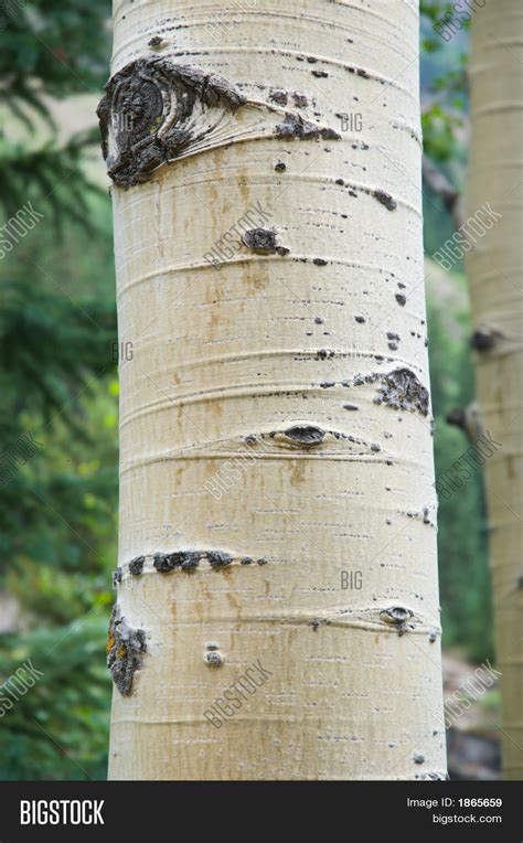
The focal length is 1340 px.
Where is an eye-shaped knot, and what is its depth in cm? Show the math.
Location: (158, 115)
Edges: (103, 151), (221, 76)
Apparent size = sqrt((221 - 103)^2 + (151 - 76)^2) = 140 px
Actual size ≈ 11.0 cm
Distance = focal length * actual size / apparent size = 1340 * 11.0 / 140 = 105.3 cm
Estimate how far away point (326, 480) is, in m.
0.979
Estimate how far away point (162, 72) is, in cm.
105.0
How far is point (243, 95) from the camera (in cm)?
102.7
